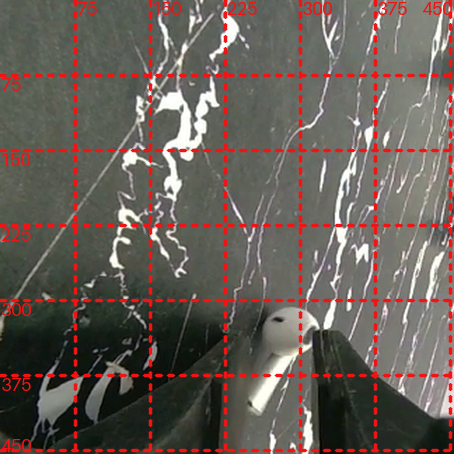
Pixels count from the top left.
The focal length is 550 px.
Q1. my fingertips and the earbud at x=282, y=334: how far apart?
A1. 1.4 cm

